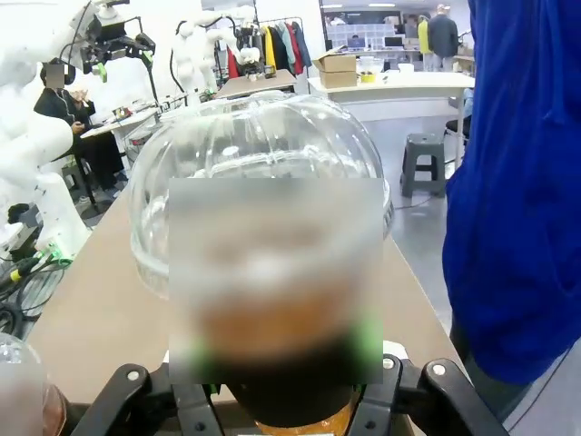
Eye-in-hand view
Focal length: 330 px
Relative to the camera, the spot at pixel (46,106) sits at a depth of 219 cm.
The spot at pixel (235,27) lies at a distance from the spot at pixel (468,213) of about 244 cm.
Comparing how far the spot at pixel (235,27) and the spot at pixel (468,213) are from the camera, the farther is the spot at pixel (235,27).
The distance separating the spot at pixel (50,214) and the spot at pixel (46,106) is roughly 230 cm.
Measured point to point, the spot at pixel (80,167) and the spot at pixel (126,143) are 83 cm apart.
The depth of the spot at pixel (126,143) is 243 cm.
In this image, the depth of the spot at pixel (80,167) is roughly 279 cm.
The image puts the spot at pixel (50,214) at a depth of 75 cm.
